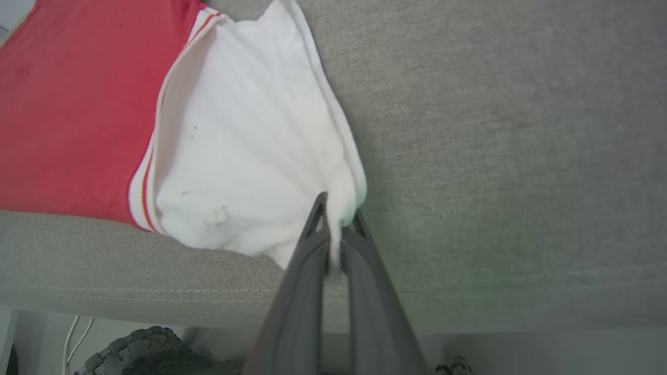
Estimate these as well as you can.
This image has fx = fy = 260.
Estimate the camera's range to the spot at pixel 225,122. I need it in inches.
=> The camera is 5.5in from the spot at pixel 225,122.
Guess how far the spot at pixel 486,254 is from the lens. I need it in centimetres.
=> Around 10.9cm.
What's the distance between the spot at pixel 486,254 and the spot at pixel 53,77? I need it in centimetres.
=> About 34.5cm, straight-line.
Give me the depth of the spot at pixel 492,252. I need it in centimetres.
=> Approximately 10.8cm.
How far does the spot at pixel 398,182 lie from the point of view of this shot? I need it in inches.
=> About 4.7in from the camera.
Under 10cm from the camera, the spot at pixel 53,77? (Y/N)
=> N.
